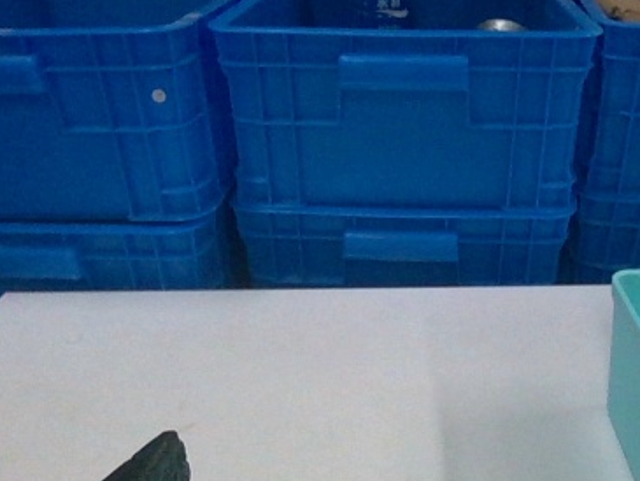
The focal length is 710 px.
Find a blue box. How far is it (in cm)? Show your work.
Position in the image: (446, 113)
Edges: (230, 86), (583, 86)
Size in pixels = 583 - 230 = 353 px
Physical size ≈ 28.6 cm
Depth = focal length · physical size / size in pixels = 710 · 28.6 / 353 = 57.5 cm
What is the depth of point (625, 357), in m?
0.416
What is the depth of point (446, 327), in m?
0.562
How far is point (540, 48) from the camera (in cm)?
55.5
